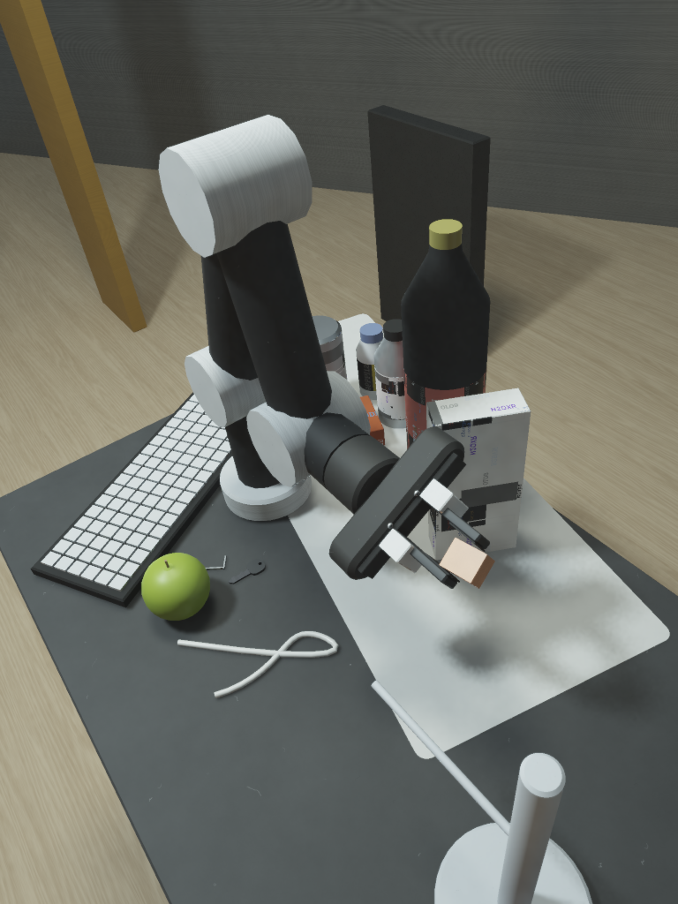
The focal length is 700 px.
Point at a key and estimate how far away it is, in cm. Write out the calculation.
Position in the image: (251, 570)
Edges: (230, 580), (263, 563)
Span in the image = √((263 − 230)² + (580 − 563)²) = 37 px
True span ≈ 4.0 cm
Distance from the camera = focal length × true span / span in the image = 700 × 4.0 / 37 = 75.7 cm
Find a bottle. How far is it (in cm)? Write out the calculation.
Position in the image: (443, 327)
Edges: (403, 335), (488, 331)
Span in the image = √((488 − 403)² + (335 − 331)²) = 85 px
True span ≈ 8.4 cm
Distance from the camera = focal length × true span / span in the image = 700 × 8.4 / 85 = 69.2 cm
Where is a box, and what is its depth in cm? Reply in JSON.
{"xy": [487, 467], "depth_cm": 67.1}
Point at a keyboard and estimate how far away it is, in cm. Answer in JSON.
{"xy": [141, 509], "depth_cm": 83.2}
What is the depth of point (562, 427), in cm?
197.3
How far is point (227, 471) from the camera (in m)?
0.84
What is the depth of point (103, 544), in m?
0.80
